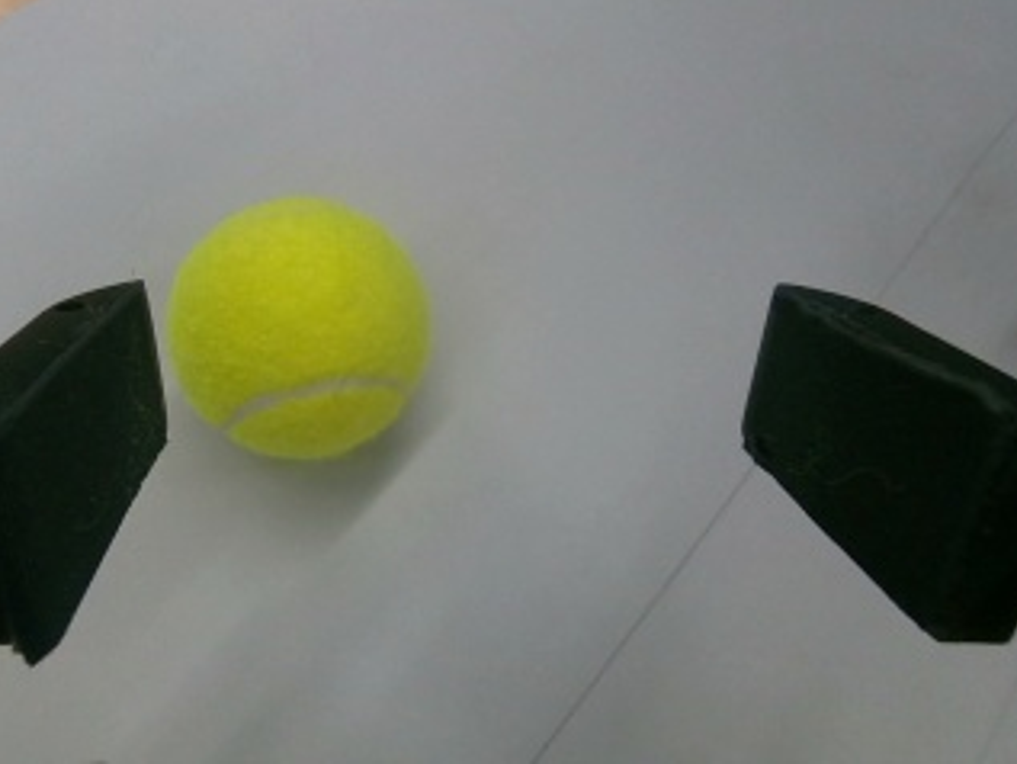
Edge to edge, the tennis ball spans 6.2 cm.
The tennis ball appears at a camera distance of 15.1 cm.
